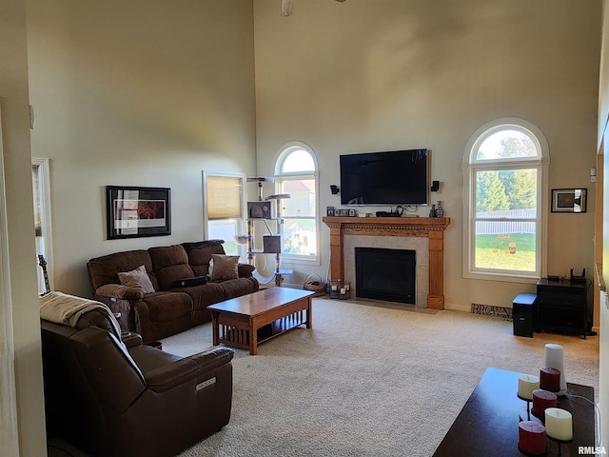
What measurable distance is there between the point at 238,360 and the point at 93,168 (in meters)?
3.08

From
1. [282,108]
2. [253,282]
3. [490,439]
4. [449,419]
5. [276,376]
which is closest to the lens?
[490,439]

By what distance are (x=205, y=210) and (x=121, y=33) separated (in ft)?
9.11

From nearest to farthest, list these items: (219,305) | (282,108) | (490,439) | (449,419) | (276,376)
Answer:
(490,439) < (449,419) < (276,376) < (219,305) < (282,108)

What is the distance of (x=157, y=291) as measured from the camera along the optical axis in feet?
18.8

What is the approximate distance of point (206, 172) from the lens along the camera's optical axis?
721 centimetres

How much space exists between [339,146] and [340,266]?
1.99m

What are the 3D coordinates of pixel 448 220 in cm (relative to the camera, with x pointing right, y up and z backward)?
(205, 11, -625)

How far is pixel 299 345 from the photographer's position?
4.86 meters

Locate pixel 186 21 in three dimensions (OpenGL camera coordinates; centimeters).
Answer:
(-180, 317, -673)

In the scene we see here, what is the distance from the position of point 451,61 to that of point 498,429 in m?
5.31

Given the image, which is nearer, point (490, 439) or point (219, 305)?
point (490, 439)

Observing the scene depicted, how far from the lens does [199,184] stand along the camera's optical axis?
708cm

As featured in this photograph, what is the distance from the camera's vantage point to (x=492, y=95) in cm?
591

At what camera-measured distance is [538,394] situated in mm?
2328

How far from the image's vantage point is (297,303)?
526 cm

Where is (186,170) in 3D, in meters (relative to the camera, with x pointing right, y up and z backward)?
(-1.84, 0.89, -6.83)

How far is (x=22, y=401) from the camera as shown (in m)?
2.12

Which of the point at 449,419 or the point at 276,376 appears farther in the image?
the point at 276,376

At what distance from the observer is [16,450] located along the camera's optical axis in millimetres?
2098

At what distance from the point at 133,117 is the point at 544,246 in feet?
18.7

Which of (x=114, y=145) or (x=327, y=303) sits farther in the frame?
(x=327, y=303)

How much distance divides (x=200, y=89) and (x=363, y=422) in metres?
5.67
